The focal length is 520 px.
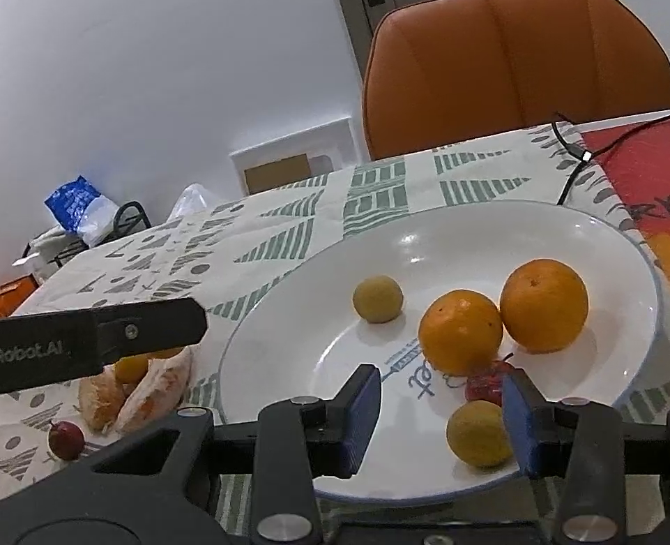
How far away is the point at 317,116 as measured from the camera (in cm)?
174.8

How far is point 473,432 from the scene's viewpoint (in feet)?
0.566

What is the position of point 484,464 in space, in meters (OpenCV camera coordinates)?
(0.051, 0.069, 0.172)

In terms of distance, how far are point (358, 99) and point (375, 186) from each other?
1.315 metres

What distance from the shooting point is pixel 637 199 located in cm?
32.8

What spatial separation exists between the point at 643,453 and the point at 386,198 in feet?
1.261

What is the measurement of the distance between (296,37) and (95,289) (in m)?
1.359

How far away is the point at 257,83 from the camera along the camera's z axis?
1722 millimetres

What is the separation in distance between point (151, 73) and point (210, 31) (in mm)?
287

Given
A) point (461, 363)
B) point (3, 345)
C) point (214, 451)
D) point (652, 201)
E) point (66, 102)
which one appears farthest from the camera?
point (66, 102)

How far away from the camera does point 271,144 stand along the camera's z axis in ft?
5.870

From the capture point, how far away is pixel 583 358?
0.205 metres

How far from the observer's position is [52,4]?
1656mm

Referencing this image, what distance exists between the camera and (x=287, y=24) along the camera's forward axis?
5.264ft

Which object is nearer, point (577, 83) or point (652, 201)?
point (652, 201)

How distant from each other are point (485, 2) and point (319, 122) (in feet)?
3.517

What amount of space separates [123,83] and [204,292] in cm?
171.5

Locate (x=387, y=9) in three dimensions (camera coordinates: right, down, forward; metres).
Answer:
(0.141, -0.848, 1.529)

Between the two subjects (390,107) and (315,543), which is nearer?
(315,543)

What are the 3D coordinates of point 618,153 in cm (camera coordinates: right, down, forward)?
(24.7, -10.6, 40.3)

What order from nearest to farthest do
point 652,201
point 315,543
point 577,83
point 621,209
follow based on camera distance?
point 315,543
point 621,209
point 652,201
point 577,83

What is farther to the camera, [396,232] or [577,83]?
[577,83]

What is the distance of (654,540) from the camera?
0.046 m
